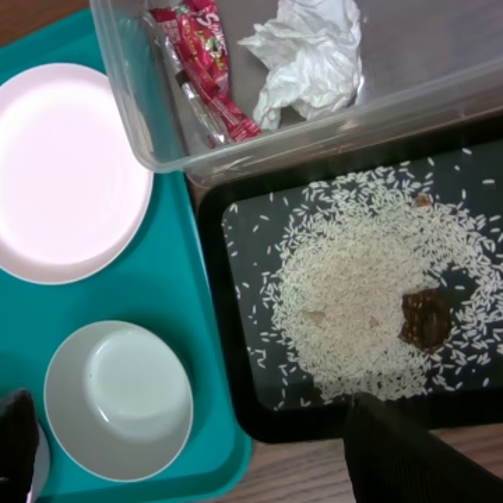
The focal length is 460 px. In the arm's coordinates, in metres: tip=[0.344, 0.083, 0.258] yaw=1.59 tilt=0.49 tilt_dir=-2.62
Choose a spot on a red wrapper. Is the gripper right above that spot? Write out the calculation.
Red wrapper: at (187, 21)
Going straight down, the gripper lands at: (276, 294)
Error right in the image ≈ -0.066 m
Error up in the image ≈ 0.210 m
Image right, in the arm's axes = (cos(yaw), sin(yaw)) = (cos(1.59), sin(1.59)) = (-0.019, 1.000)
Image up, in the arm's axes = (-sin(yaw), cos(yaw)) = (-1.000, -0.019)
Move = error right × image right + error up × image up = -0.066 × (-0.019, 1.000) + 0.210 × (-1.000, -0.019) = (-0.209, -0.070) m
New position = tip + move = (0.344, 0.083) + (-0.209, -0.070) = (0.135, 0.013) m
Length of the move = √((-0.209)² + (-0.070)²) = 0.220 m
Lined up (within 0.02 m)? 0.220 ≥ 0.02, so no
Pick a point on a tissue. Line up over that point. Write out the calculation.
Tissue: at (306, 42)
Going straight down, the gripper lands at: (276, 294)
Error right in the image ≈ 0.022 m
Error up in the image ≈ 0.172 m
Image right, in the arm's axes = (cos(yaw), sin(yaw)) = (cos(1.59), sin(1.59)) = (-0.019, 1.000)
Image up, in the arm's axes = (-sin(yaw), cos(yaw)) = (-1.000, -0.019)
Move = error right × image right + error up × image up = 0.022 × (-0.019, 1.000) + 0.172 × (-1.000, -0.019) = (-0.172, 0.019) m
New position = tip + move = (0.344, 0.083) + (-0.172, 0.019) = (0.172, 0.102) m
Length of the move = √((-0.172)² + 0.019²) = 0.173 m
Lined up before moving (within 0.02 m)? 0.173 ≥ 0.02, so no
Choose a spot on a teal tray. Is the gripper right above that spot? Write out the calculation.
Teal tray: at (11, 319)
Going straight down, the gripper lands at: (276, 294)
Error right in the image ≈ -0.240 m
Error up in the image ≈ -0.029 m
Image right, in the arm's axes = (cos(yaw), sin(yaw)) = (cos(1.59), sin(1.59)) = (-0.019, 1.000)
Image up, in the arm's axes = (-sin(yaw), cos(yaw)) = (-1.000, -0.019)
Move = error right × image right + error up × image up = -0.240 × (-0.019, 1.000) + (-0.029) × (-1.000, -0.019) = (0.034, -0.239) m
New position = tip + move = (0.344, 0.083) + (0.034, -0.239) = (0.378, -0.156) m
Length of the move = √(0.034² + (-0.239)²) = 0.241 m
Lined up (within 0.02 m)? 0.241 ≥ 0.02, so no
